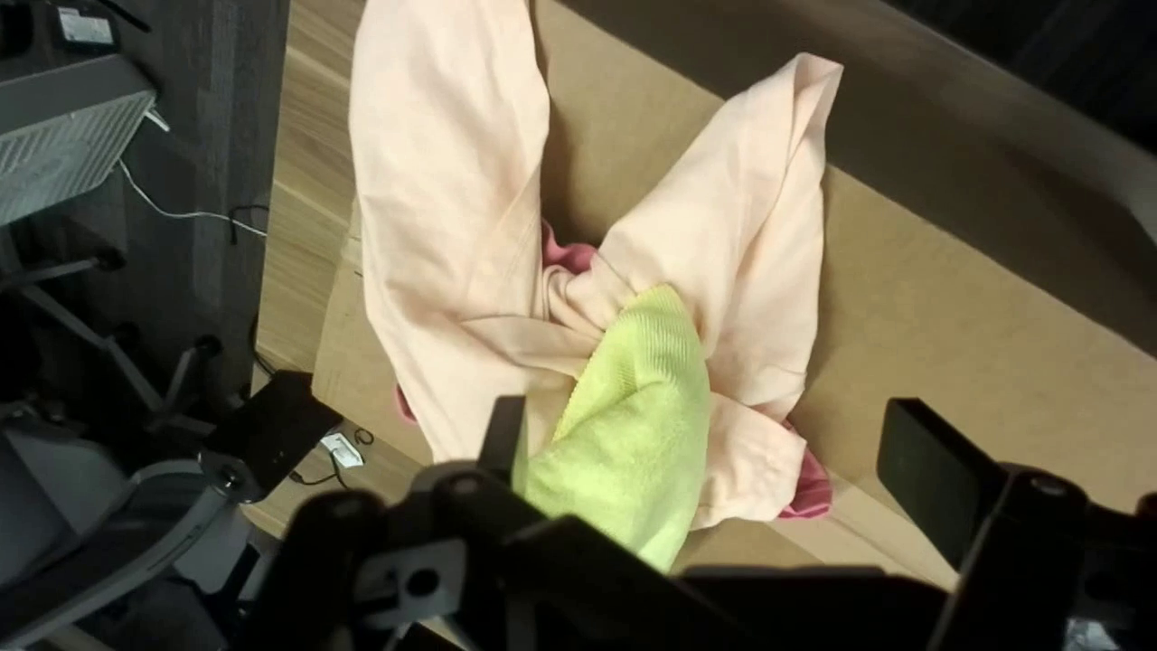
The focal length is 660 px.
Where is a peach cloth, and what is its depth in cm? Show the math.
Position in the image: (488, 319)
Edge pixels: (363, 240), (818, 283)
Size in pixels = sqrt((818 - 363)**2 + (283 - 240)**2) = 457 px
True size ~ 22.4 cm
Distance = focal length * true size / size in pixels = 660 * 22.4 / 457 = 32.4 cm
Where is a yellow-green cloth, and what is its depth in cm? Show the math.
Position in the image: (616, 471)
Edge pixels: (576, 385), (705, 448)
Size in pixels = sqrt((705 - 576)**2 + (448 - 385)**2) = 144 px
True size ~ 6.6 cm
Distance = focal length * true size / size in pixels = 660 * 6.6 / 144 = 30.2 cm
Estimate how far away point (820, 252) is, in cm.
30.9
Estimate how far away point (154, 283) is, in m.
2.19
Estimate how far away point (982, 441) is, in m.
0.34
